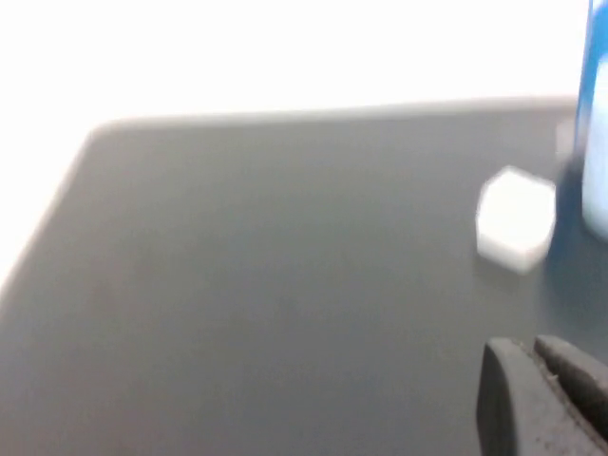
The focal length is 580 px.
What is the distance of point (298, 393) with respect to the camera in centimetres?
29.1

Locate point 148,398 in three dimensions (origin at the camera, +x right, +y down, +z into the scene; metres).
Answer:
(-0.079, 0.082, 0.290)

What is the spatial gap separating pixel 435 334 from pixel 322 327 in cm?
6.4

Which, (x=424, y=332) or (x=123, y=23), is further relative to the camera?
(x=123, y=23)

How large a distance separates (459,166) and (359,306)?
0.708 feet

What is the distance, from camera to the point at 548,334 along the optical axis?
12.74 inches

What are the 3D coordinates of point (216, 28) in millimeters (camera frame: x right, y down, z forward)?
(-83, -191, 539)

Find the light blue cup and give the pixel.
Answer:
(597, 180)

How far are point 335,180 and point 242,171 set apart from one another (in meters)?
0.083

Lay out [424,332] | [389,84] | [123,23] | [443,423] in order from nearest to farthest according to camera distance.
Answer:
[443,423]
[424,332]
[123,23]
[389,84]

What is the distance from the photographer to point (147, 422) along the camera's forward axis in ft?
0.911

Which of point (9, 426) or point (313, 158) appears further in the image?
point (313, 158)

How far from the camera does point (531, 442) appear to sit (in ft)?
0.252

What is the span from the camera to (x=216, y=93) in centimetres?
57.3

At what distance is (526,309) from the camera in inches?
13.52

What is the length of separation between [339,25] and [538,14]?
0.200m

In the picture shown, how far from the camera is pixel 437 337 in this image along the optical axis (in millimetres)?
323

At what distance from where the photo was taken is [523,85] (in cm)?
61.9

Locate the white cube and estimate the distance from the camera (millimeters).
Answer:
[515, 229], 370 millimeters
